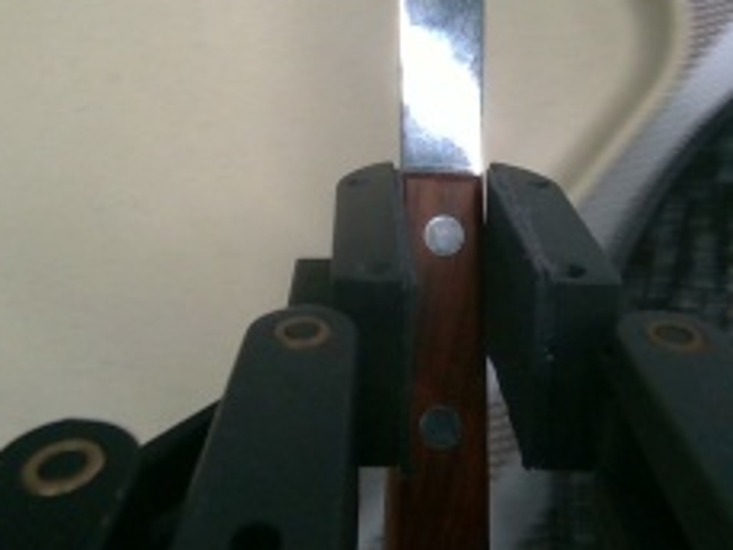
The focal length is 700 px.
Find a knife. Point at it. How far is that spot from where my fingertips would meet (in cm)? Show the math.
Where the fingertips would meet: at (431, 222), depth ≈ 11.2 cm
Knife: at (436, 490), depth ≈ 8.9 cm
Forward = object depth − fingertip depth = 8.9 − 11.2 = -2.3 cm
Right of the fingertips ≈ -0.1 cm
Down from the fingertips ≈ 3.3 cm
Straight-line distance = √(forward² + right² + down²) = √((-2.3)² + (-0.1)² + 3.3²) = 4.0 cm
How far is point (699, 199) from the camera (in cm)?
13.4
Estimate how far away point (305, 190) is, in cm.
16.5
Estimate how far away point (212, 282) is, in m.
0.16
